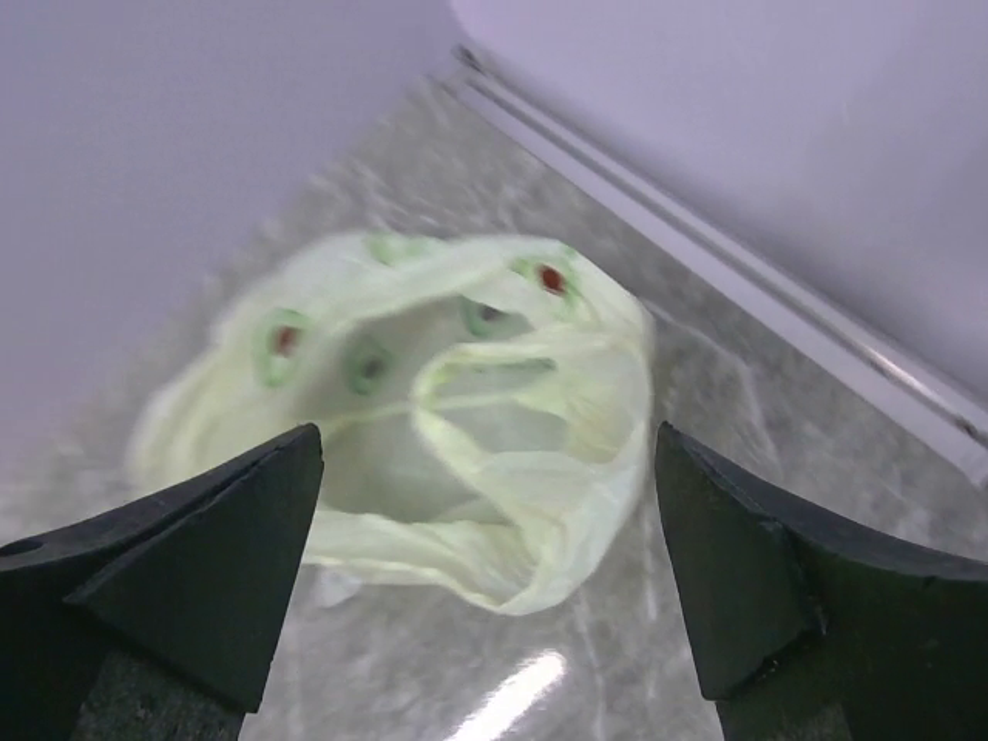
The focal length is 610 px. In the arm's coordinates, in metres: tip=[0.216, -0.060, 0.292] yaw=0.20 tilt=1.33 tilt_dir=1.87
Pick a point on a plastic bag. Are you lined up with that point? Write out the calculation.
Plastic bag: pixel (516, 500)
Where the gripper would land if lowered straight down: (676, 569)
Offset right in the picture ~ -0.057 m
Offset up in the picture ~ 0.023 m
Picture right, in the arm's axes = (cos(yaw), sin(yaw)) = (cos(0.20), sin(0.20)) = (0.980, 0.199)
Picture up, in the arm's axes = (-sin(yaw), cos(yaw)) = (-0.199, 0.980)
Move = offset right * picture right + offset up * picture up = -0.057 * (0.980, 0.199) + 0.023 * (-0.199, 0.980) = (-0.060, 0.011) m
Target = tip + move = (0.216, -0.060) + (-0.060, 0.011) = (0.156, -0.049) m
Distance to move = sqrt((-0.060)**2 + 0.011**2) = 0.061 m
Lined up (within 0.02 m)? 0.061 >= 0.02, so no
